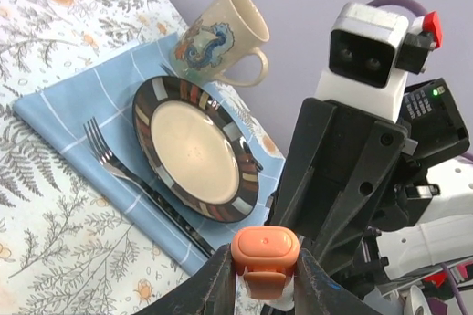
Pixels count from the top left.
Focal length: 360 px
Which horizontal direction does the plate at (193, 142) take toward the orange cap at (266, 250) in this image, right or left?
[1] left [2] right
2

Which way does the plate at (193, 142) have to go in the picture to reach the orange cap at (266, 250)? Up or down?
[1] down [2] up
1

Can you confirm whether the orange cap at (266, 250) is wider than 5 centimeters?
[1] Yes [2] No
2

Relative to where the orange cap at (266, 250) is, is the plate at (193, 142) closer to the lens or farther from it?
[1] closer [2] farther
2

